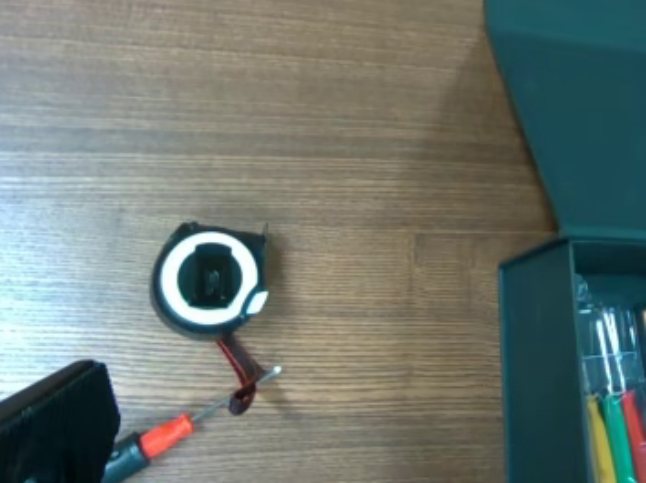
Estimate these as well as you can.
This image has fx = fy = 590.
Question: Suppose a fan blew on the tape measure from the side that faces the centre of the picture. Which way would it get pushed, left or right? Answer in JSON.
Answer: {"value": "left"}

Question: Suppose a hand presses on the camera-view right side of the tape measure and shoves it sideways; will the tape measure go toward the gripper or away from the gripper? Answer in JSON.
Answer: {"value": "away from the gripper"}

